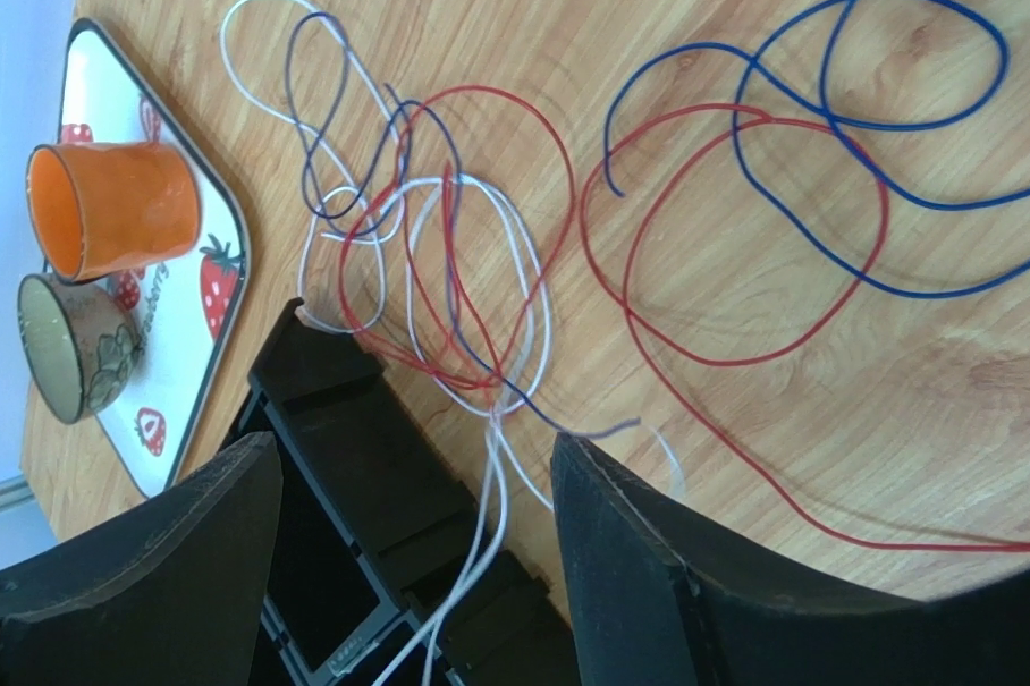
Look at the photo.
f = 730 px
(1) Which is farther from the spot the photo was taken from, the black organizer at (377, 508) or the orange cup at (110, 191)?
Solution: the orange cup
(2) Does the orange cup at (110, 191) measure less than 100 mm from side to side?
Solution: yes
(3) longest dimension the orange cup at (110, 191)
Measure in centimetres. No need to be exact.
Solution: 12 cm
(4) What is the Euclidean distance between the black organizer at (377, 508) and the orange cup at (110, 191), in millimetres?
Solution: 269 mm
